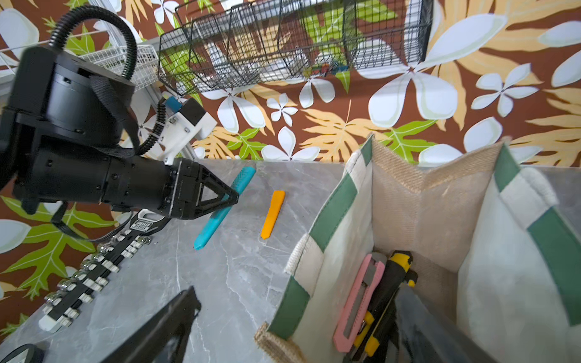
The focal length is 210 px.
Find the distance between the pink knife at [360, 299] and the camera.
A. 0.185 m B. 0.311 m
B
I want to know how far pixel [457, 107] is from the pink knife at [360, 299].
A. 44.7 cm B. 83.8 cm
A
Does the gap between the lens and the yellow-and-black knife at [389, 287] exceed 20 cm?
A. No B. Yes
B
